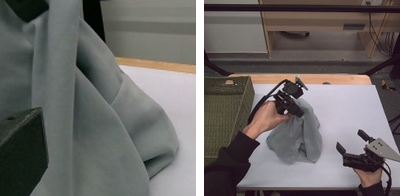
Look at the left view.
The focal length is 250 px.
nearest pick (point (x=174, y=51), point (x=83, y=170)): Point (x=83, y=170)
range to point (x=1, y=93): 21.5 centimeters
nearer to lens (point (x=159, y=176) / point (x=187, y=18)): Point (x=159, y=176)
